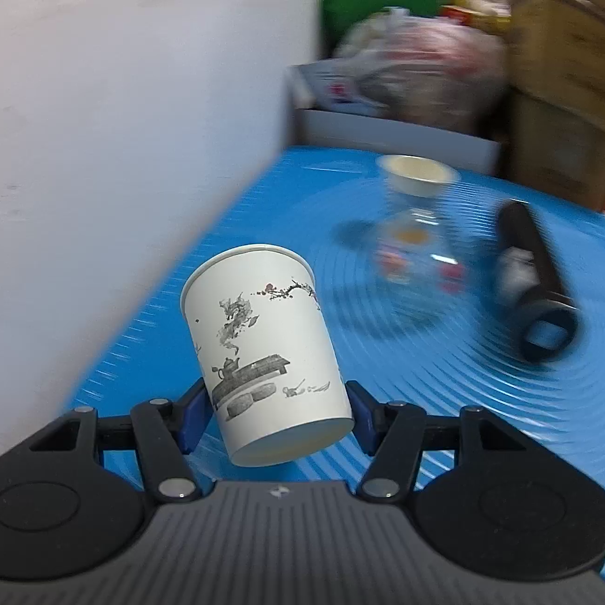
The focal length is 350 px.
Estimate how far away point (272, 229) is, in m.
0.361
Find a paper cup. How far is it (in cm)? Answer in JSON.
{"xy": [249, 305], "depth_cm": 12.6}
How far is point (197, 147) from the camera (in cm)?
33.4
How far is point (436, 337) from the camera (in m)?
0.245
